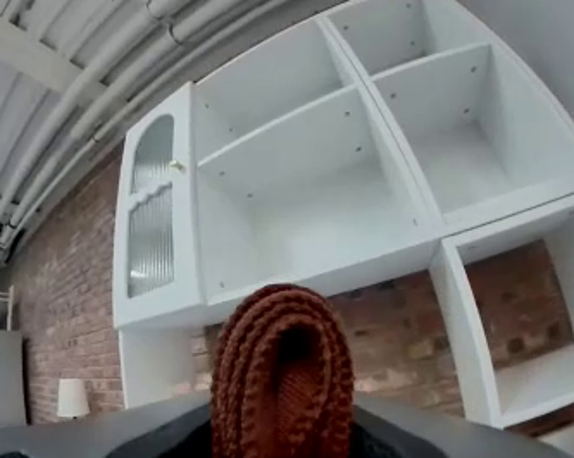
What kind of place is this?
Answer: A room with brick walls and exposed ceiling pipes.
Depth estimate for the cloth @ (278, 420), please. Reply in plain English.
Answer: About 6.1 cm.
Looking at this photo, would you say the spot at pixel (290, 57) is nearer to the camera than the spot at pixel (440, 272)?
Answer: No.
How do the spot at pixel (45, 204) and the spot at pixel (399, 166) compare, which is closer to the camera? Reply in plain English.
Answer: That's the spot at pixel (399, 166).
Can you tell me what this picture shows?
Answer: A folded reddish-brown knitted cloth is held up in front of a white cabinet with empty shelves and an open glass-paned door, with a brick wall behind it.
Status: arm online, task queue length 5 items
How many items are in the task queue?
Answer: There are 5 items in the task queue.
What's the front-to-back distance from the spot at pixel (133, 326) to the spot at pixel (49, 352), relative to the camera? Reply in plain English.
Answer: It's 75.7 cm farther away.
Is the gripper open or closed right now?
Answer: It appears to be closed around something it is holding.
